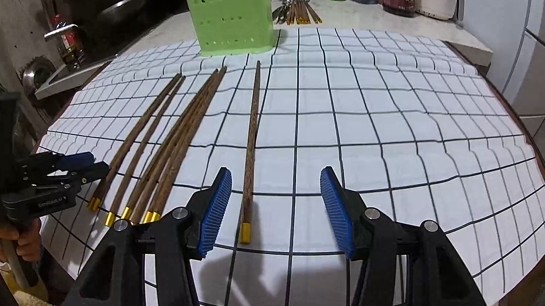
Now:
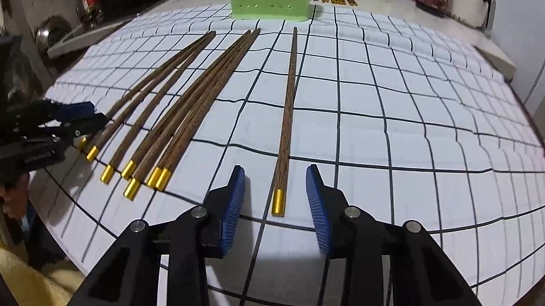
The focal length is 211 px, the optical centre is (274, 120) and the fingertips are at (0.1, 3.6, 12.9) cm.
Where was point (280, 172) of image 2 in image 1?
[245, 208]
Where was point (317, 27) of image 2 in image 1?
[279, 57]
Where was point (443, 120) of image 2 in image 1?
[402, 136]
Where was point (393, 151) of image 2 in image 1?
[347, 177]
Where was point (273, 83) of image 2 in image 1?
[237, 125]
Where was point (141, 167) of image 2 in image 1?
[135, 212]
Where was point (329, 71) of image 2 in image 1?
[289, 104]
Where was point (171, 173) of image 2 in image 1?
[160, 215]
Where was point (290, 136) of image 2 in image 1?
[253, 175]
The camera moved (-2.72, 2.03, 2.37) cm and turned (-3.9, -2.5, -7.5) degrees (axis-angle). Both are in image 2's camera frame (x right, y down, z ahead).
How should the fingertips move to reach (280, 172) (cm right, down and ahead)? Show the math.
Match in image 1: (245, 208)
Lens distortion: too large to triangulate
Depth ≈ 13.2 cm
Right of the camera = (x - centre x) · depth / focal length = (280 - 274) · 13.2 / 211 = 0.4 cm
Down from the camera = (y - centre y) · depth / focal length = (172 - 120) · 13.2 / 211 = 3.3 cm
From the fingertips = (right, down, depth) - fingertips = (0.4, 3.3, 13.2) - (0.1, 3.6, 12.9) = (0.3, -0.3, 0.3) cm
Between the fingers? yes
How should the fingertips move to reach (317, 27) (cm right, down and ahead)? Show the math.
Match in image 1: (279, 57)
Lens distortion: too large to triangulate
Depth ≈ 27.8 cm
Right of the camera ≈ 6.2 cm
Down from the camera ≈ -13.3 cm
From the fingertips = (right, down, depth) - fingertips = (6.2, -13.3, 27.8) - (0.1, 3.6, 12.9) = (6.1, -16.9, 14.9) cm
Between the fingers? no
